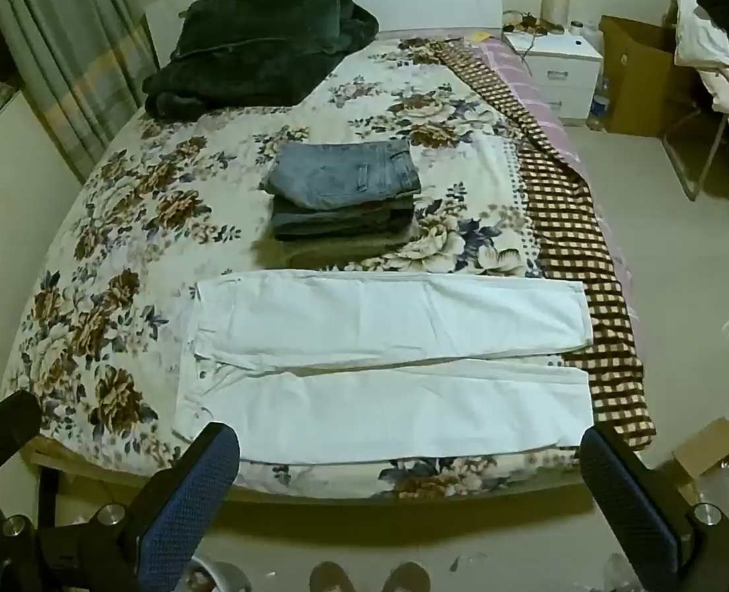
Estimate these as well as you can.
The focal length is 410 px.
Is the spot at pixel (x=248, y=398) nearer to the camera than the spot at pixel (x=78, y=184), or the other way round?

spot at pixel (x=248, y=398)

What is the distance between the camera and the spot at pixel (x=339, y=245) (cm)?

85.3

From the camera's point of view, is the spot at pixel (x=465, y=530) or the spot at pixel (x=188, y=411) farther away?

spot at pixel (x=465, y=530)

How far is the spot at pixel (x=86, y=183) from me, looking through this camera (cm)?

131.1

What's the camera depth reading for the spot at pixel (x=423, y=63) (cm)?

142.0

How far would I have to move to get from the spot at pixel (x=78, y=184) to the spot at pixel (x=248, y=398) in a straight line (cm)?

156.9

